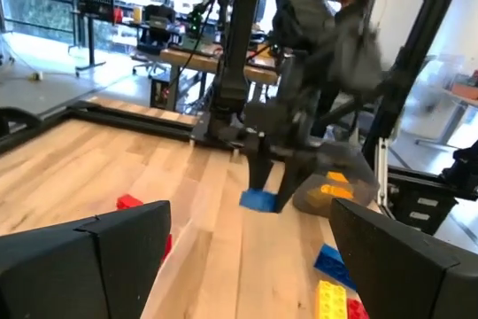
Give the distance from the end effector fingertips to the red block at (129, 199). (Unit: cm) 34.1
Relative to my fingertips, how far to the side is the yellow brick at (330, 292), in cm? Count right as positive. +11.8
Find the gripper-frame vertical offset from the pointing axis to the yellow brick at (330, 292). (Unit: cm) Count up as positive. -21.1
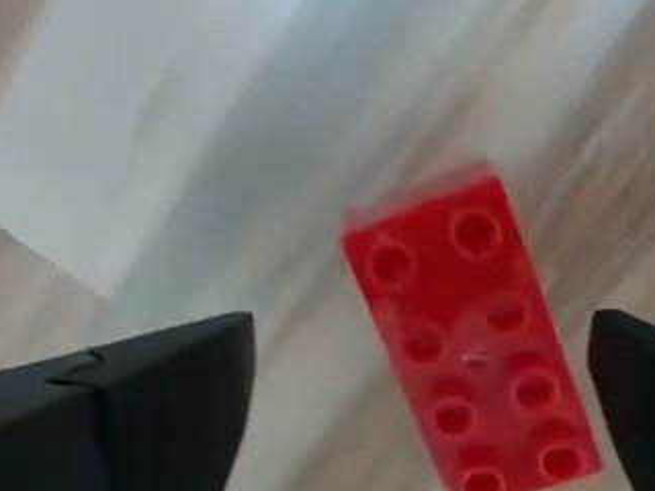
Give the distance from the end effector fingertips to the red block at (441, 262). (Unit: cm) 1.5
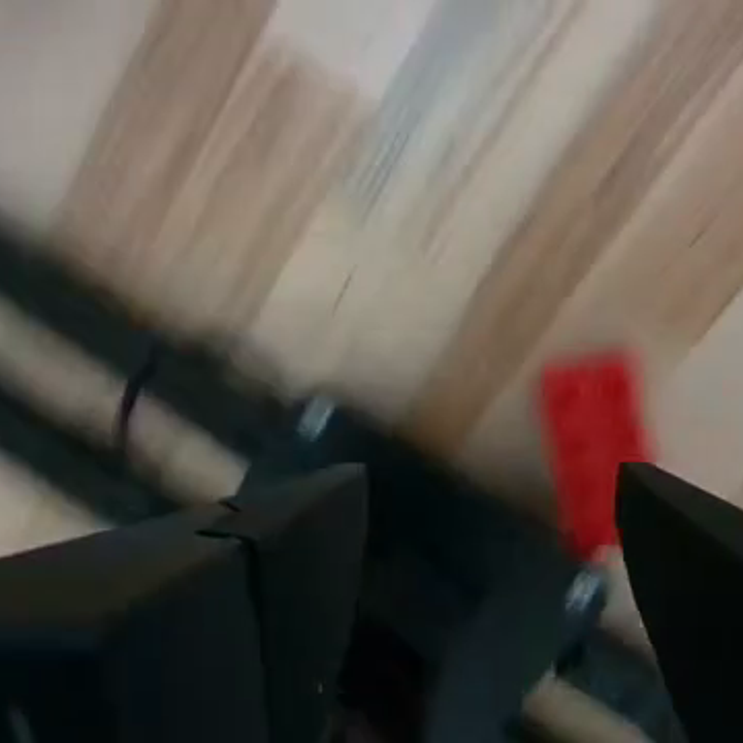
Give the distance from the end effector fingertips to the red block. (Unit: cm) 12.0
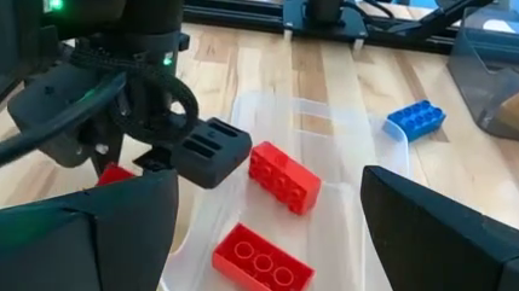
Give the distance from the end effector fingertips to the blue block at (419, 118). (Unit: cm) 37.6
